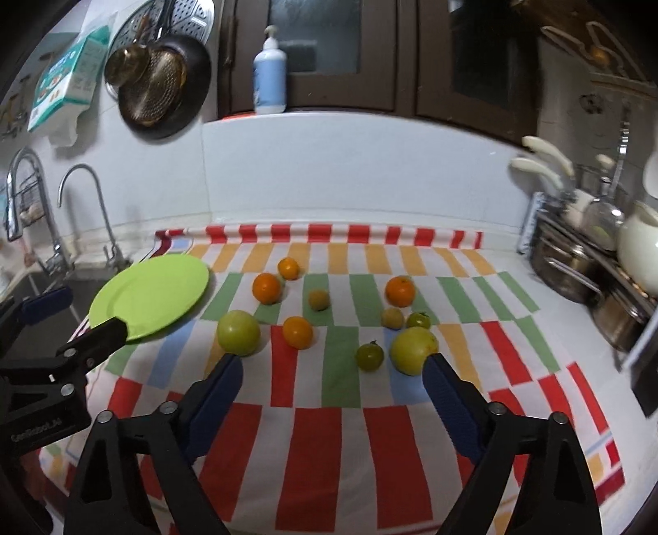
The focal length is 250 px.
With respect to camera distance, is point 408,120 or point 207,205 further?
point 207,205

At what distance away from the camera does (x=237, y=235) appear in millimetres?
468

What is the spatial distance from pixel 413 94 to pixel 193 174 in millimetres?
469

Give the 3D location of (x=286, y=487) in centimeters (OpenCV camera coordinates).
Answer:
(-3.6, 15.7, 14.6)

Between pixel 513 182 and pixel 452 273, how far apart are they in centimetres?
27.9

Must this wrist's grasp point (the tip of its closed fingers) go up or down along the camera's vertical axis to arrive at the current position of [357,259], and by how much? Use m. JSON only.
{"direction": "up", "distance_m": 0.078}

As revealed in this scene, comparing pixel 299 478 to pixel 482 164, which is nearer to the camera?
pixel 299 478

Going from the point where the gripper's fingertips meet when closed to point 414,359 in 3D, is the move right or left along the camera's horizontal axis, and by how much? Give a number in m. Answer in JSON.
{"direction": "right", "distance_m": 0.076}

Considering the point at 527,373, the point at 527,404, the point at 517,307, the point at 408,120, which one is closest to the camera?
the point at 527,404

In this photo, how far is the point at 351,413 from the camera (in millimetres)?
207

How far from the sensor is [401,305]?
327 millimetres

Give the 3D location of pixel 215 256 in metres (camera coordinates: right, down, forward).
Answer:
(-0.217, -0.050, 0.433)

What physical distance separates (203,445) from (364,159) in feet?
1.50

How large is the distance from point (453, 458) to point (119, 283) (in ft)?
1.72

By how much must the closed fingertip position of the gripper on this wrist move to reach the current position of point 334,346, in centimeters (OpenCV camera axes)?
(0.1, 3.3, 14.5)

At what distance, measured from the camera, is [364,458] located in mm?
170

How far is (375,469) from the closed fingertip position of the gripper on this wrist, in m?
0.12

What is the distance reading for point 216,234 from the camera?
46.5 cm

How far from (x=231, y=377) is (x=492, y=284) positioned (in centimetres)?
42.7

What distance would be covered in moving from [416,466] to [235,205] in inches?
19.59

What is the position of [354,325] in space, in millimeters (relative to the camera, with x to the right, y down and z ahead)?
(27, 50, 302)

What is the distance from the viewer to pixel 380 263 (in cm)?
42.5

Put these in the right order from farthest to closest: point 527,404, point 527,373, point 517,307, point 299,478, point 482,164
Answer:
point 482,164 > point 517,307 > point 527,373 > point 527,404 > point 299,478

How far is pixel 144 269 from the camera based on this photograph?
14.40 inches

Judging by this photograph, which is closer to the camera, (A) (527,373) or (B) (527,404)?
(B) (527,404)

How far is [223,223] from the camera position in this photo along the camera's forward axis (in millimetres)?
459

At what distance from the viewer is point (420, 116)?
1.364 feet
